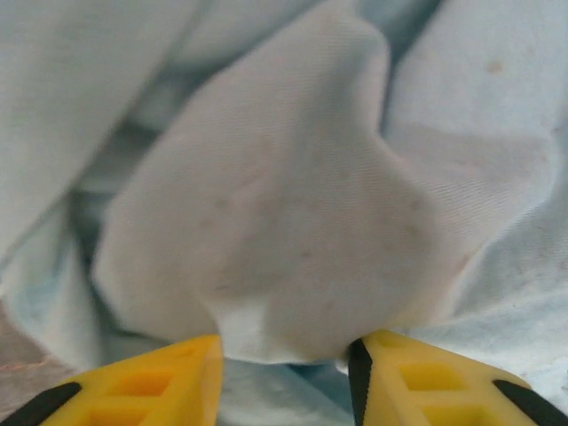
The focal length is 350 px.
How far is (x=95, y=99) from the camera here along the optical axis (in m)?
0.079

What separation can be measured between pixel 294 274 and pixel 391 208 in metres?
0.027

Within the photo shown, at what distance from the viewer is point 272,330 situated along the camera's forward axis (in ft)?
0.289

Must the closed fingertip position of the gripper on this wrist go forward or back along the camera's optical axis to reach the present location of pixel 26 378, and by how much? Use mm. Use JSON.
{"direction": "forward", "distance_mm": 36}

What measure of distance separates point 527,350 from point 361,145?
0.084 m

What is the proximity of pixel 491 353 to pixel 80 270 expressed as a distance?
0.118 m

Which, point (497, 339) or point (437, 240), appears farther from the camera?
point (497, 339)

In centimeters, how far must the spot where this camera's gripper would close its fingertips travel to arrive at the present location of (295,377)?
2.0

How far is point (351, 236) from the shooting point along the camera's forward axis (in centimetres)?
8.1

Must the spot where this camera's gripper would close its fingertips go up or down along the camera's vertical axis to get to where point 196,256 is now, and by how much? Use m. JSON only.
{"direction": "up", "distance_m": 0.024}

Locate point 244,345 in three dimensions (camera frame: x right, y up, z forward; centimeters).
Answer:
(-0.9, -3.5, 9.2)

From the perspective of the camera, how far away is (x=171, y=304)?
90 millimetres

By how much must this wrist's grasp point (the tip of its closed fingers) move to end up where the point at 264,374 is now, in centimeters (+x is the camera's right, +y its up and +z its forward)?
(-0.6, -1.3, 0.9)

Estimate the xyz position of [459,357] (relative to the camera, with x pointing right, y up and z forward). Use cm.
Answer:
(3.7, -3.0, 7.2)

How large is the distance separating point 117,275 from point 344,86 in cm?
7.1

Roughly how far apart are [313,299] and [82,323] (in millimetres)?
61

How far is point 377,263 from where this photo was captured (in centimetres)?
8.1

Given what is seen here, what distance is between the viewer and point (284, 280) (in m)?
0.084

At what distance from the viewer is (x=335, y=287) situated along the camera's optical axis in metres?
0.083

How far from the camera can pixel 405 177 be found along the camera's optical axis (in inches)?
2.94

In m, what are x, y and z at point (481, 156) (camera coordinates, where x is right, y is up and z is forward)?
(0.046, 0.013, 0.079)

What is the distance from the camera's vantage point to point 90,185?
3.36 inches

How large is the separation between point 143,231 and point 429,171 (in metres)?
0.068

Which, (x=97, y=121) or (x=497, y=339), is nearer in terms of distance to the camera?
(x=97, y=121)
